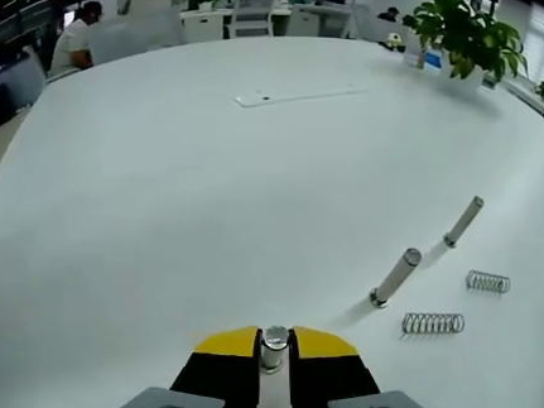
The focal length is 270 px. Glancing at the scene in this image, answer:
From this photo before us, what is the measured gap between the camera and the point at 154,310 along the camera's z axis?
0.547ft

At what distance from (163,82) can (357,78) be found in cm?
44.1

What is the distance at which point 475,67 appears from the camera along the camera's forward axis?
534mm

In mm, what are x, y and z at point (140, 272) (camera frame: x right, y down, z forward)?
(-103, 53, 187)

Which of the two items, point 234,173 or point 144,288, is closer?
point 144,288

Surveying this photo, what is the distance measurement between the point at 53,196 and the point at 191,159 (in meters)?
0.180

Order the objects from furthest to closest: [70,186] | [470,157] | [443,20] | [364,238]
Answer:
1. [443,20]
2. [470,157]
3. [70,186]
4. [364,238]

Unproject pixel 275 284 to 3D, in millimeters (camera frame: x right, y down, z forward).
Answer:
(3, 59, 189)

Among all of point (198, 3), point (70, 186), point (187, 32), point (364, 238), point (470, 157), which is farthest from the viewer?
point (198, 3)

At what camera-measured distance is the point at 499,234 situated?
23.4cm

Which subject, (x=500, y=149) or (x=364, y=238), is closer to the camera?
(x=364, y=238)

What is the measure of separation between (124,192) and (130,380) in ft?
0.608

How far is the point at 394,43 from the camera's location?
1034 mm

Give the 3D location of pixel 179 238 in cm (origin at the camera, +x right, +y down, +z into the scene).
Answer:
(-7.7, 2.8, 21.4)

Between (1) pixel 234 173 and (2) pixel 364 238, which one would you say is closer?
(2) pixel 364 238

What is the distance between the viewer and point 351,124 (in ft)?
1.246

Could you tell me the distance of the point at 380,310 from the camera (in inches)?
6.91

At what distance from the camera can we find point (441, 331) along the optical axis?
6.26 inches

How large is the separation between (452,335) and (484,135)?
500mm

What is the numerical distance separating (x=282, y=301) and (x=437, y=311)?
5.00 inches

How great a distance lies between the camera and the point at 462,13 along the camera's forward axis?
0.451 meters

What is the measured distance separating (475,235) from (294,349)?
259 mm

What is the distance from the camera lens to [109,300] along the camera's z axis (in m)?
0.166
